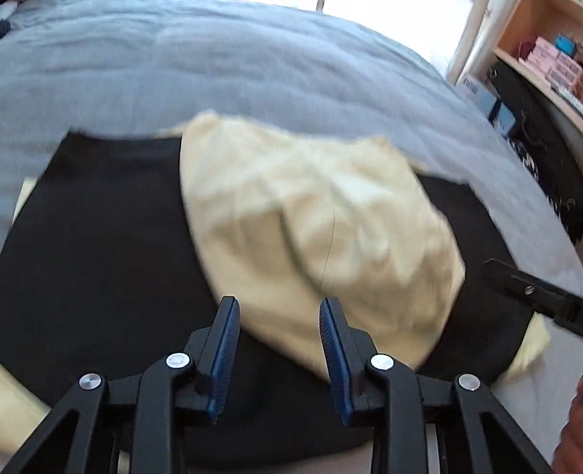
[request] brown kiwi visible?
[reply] No
[request] Please report the distance between the lens and pixel x=389, y=34.
[reply] About 101.7 cm
[request] How far from the camera would you say the bed at x=191, y=59 is?
[reply] About 39.3 cm
[request] Say which is nearer to the lens: pixel x=196, y=188 or pixel x=372, y=355.
[reply] Pixel x=372, y=355
